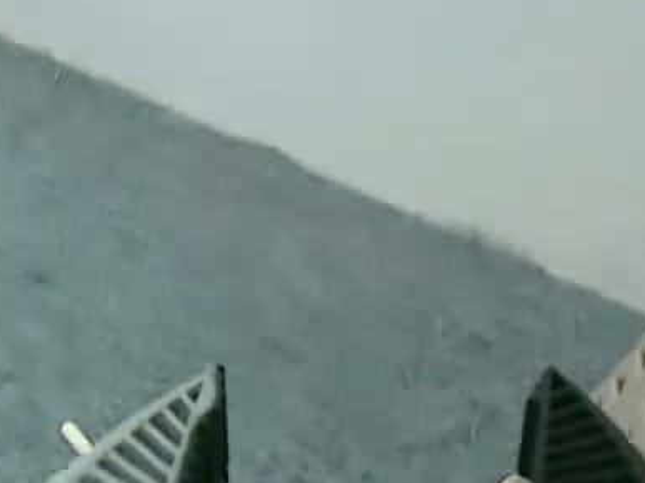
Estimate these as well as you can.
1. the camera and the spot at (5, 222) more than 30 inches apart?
No
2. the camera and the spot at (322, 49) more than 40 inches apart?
No
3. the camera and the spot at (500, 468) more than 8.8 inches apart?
Yes
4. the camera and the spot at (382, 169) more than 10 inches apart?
Yes
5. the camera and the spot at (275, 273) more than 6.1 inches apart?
Yes
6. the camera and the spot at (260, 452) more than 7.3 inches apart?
Yes
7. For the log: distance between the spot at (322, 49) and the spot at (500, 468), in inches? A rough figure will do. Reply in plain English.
Approximately 12 inches.
